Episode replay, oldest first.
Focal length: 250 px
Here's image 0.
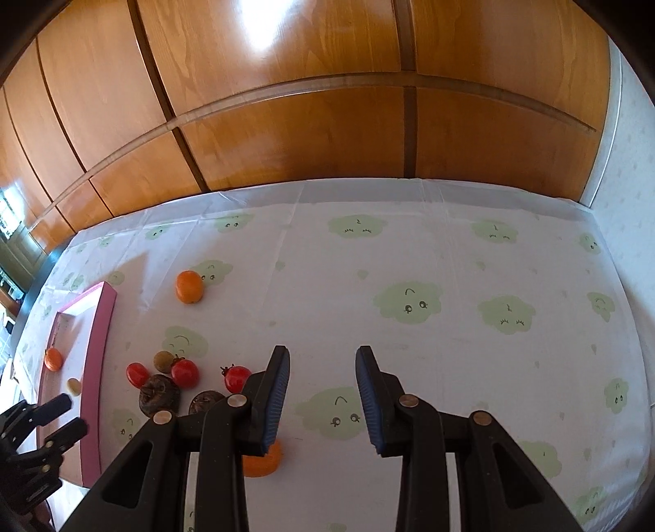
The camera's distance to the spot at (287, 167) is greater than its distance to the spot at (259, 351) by 0.165 m.
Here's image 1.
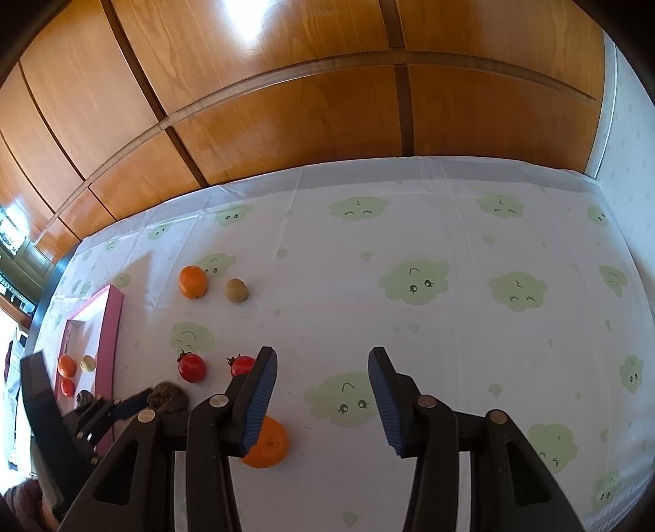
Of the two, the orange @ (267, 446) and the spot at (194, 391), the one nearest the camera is the orange @ (267, 446).
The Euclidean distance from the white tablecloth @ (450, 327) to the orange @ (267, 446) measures 0.171 m.
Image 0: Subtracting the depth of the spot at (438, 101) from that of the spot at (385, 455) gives -0.187 m.
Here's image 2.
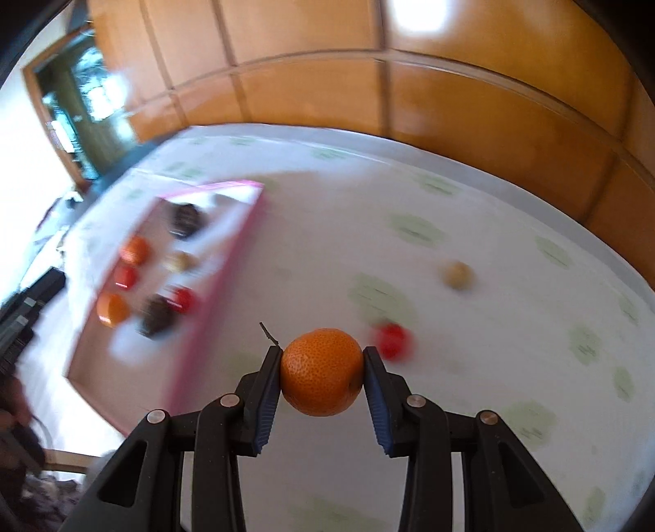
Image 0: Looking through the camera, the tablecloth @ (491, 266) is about 0.237 m away.
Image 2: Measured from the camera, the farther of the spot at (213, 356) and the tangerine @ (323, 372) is the spot at (213, 356).
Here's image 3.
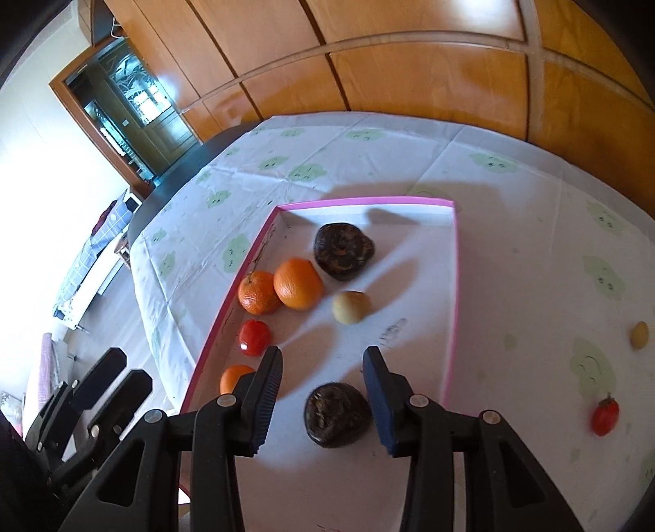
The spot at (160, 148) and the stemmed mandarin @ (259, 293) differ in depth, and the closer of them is the stemmed mandarin @ (259, 293).
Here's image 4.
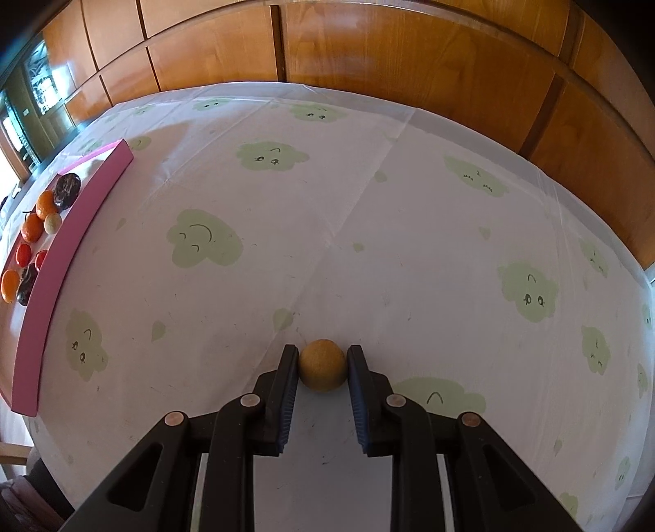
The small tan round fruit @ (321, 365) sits 0.109 m from the camera.
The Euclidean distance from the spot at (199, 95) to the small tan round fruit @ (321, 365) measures 0.454 m.
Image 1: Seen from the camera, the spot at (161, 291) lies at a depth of 0.296 m.
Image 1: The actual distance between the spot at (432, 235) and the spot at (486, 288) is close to 0.081 m.
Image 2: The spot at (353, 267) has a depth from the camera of 0.236 m.
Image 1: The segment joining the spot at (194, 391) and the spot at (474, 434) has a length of 0.238 m.
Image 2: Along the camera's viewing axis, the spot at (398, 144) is 0.360 m out.
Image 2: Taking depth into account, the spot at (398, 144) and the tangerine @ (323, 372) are 0.400 m apart.
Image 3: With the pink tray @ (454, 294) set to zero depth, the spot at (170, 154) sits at 3.091 m.
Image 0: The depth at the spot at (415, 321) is 0.218 m.
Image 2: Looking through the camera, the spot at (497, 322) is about 0.187 m away.
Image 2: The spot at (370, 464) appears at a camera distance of 0.142 m.
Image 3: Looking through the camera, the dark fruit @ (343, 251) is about 0.204 m away.
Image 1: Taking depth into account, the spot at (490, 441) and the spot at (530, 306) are 0.193 m apart.
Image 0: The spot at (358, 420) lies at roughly 0.175 m from the camera.
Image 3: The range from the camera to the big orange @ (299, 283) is 0.195 m.
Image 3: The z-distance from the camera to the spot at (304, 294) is 0.197 m.
